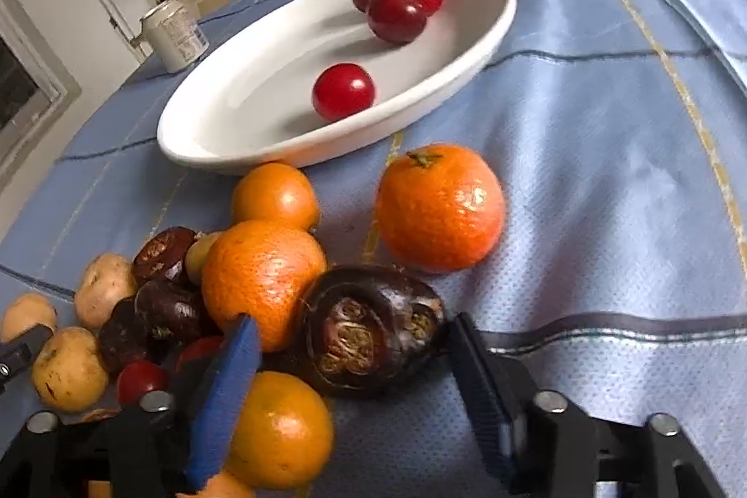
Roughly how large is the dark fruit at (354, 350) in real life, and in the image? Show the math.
Real span ≈ 4.3 cm
Opposite edges: (332, 395), (396, 268)
Apparent span = √((396 - 332)² + (395 - 268)²) = 142 px
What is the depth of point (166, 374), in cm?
14.5
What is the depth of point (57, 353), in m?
0.152
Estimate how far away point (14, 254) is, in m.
0.330
